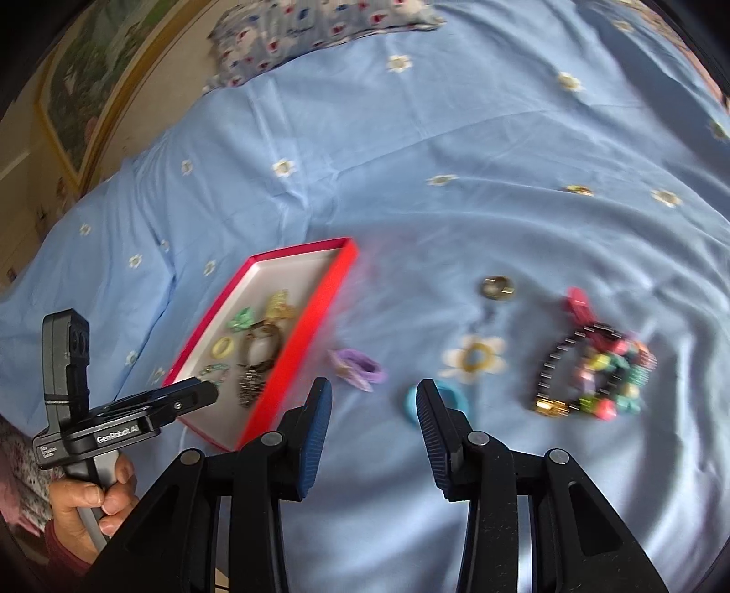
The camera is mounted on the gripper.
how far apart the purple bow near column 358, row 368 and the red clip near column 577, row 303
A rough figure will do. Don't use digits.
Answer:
seventeen centimetres
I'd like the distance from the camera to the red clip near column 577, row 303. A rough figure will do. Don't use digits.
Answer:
sixteen centimetres
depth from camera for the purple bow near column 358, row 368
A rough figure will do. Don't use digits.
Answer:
twenty-one centimetres
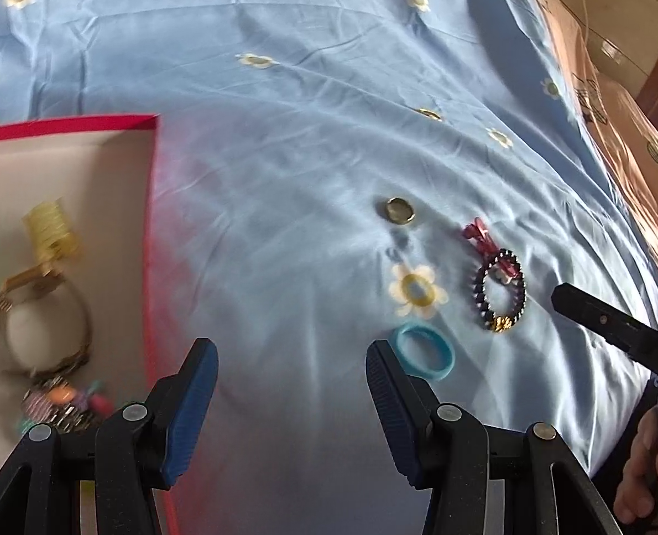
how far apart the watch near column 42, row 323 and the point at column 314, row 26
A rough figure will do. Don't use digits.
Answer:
forty-six centimetres
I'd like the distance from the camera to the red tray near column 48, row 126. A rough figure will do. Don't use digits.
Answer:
eighteen centimetres
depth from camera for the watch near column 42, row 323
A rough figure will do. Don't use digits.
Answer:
thirteen centimetres
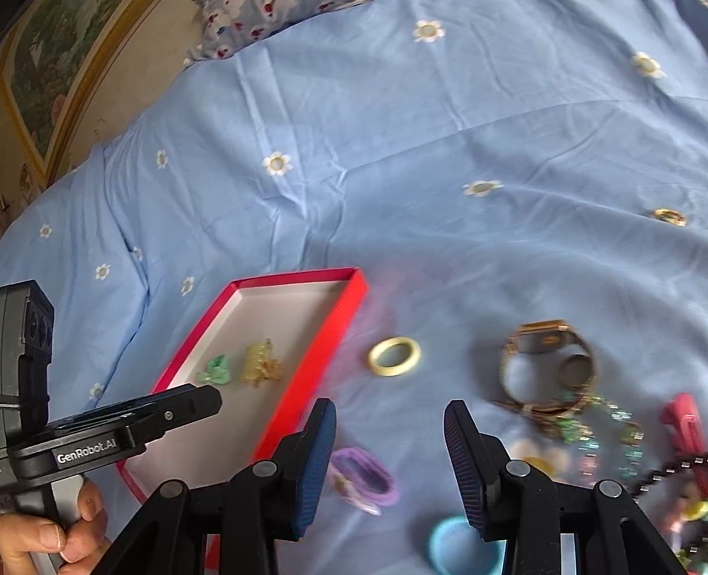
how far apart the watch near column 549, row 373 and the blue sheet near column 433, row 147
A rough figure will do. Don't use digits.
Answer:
thirty-five centimetres
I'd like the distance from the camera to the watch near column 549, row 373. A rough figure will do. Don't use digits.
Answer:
sixteen centimetres
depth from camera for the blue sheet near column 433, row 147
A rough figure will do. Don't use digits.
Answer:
forty-one centimetres
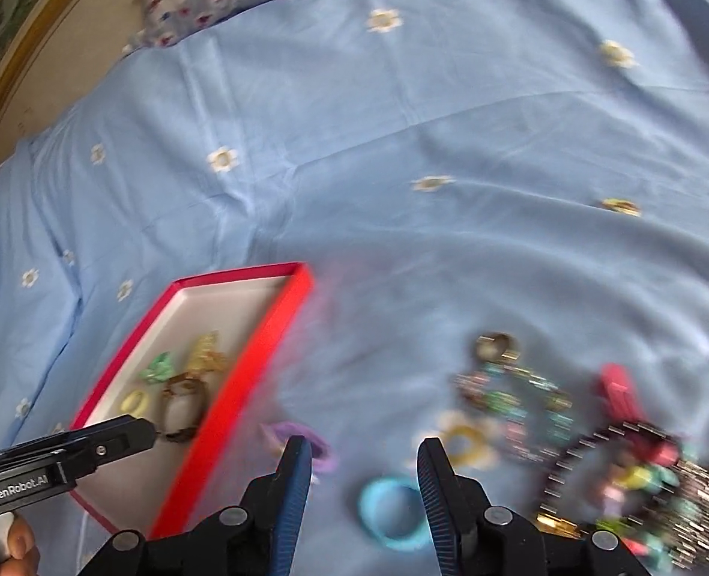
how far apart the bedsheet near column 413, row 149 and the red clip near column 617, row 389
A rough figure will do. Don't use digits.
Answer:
thirty-eight centimetres
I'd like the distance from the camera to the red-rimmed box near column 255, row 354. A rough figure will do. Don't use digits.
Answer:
twenty-eight centimetres
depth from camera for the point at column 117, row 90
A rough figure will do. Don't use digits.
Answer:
fifty-three centimetres
